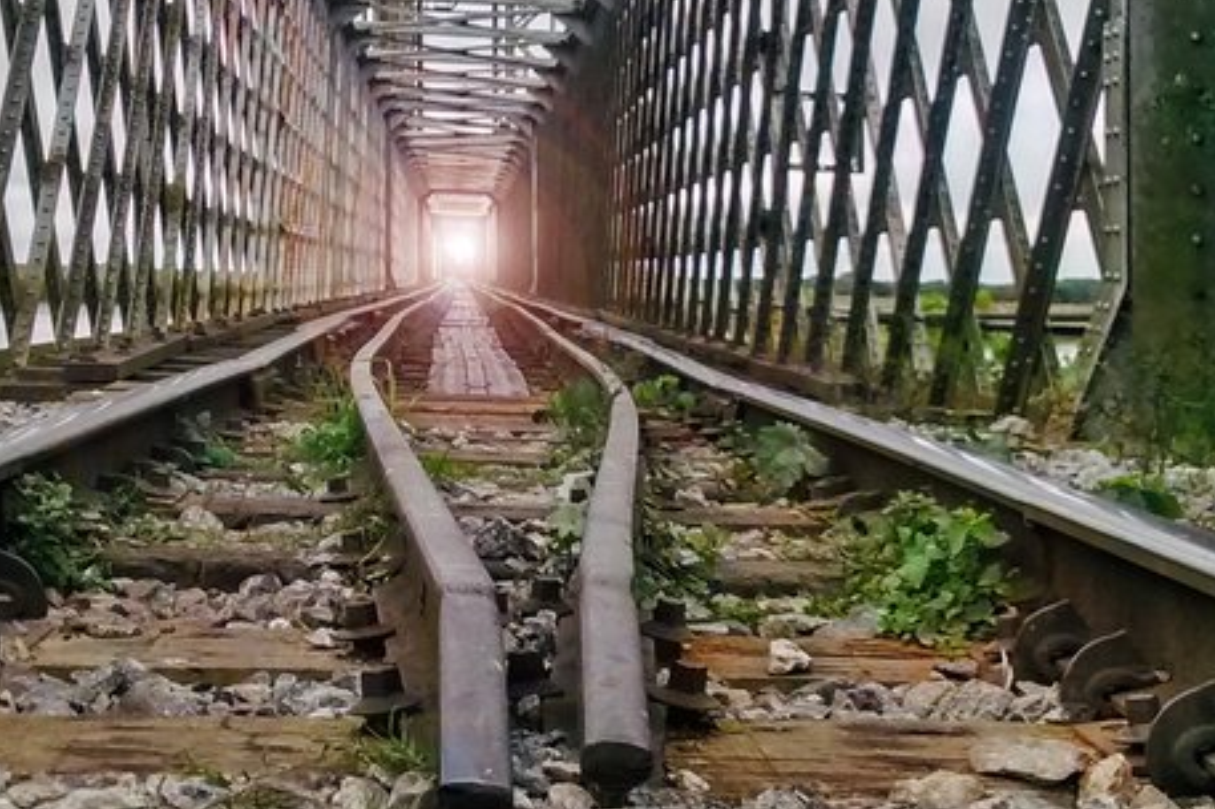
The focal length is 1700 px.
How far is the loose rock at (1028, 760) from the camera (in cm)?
207.8
